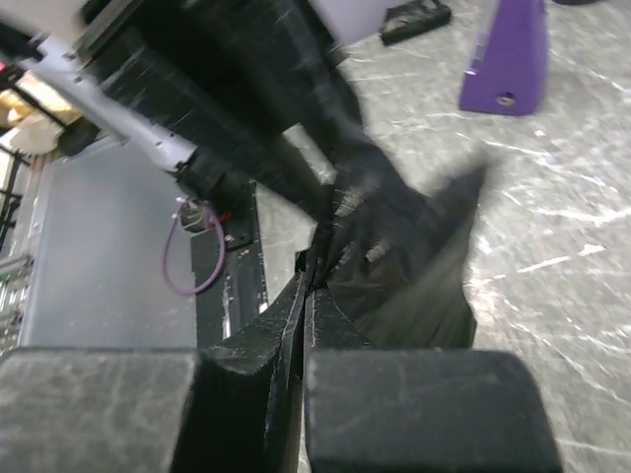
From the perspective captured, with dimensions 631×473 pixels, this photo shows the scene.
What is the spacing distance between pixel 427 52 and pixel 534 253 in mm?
394

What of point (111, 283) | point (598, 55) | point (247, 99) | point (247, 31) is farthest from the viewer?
point (111, 283)

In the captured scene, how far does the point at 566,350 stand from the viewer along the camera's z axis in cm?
41.8

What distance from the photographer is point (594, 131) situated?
50.8 centimetres

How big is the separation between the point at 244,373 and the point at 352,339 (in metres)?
0.046

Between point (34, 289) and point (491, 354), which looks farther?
point (34, 289)

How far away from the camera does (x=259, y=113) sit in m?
0.145

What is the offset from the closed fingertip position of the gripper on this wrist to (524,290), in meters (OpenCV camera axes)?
(0.244, 0.048, 0.308)

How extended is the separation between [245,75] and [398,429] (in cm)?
13.2

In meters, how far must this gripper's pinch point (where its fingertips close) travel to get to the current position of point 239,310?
0.450

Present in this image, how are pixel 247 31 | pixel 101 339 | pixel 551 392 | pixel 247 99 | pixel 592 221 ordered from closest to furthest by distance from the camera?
pixel 247 31, pixel 247 99, pixel 551 392, pixel 592 221, pixel 101 339

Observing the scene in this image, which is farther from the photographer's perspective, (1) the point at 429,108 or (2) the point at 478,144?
(1) the point at 429,108

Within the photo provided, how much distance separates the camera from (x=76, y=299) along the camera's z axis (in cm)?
69.9

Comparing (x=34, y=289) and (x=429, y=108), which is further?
(x=34, y=289)

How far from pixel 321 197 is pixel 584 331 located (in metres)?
0.406

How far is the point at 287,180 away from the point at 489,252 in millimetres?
408

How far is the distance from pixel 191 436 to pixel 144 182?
0.821 meters

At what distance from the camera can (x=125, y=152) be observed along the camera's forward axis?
831 millimetres

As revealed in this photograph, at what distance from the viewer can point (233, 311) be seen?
0.575m

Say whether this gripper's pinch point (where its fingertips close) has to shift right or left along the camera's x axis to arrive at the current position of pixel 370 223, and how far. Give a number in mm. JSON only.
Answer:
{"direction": "right", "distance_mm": 25}

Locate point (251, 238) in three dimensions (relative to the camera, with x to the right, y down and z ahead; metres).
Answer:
(-0.113, 0.007, 0.619)

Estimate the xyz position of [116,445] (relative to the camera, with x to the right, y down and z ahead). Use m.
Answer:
(-0.016, 0.016, 0.029)

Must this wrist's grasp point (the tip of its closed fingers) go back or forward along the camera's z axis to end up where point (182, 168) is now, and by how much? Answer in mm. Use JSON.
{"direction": "forward", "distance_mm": 385}

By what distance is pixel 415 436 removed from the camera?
2.9cm

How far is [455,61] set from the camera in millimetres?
633

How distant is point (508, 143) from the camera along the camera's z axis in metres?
0.542

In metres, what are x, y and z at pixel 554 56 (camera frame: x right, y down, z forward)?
(0.347, -0.267, 0.575)
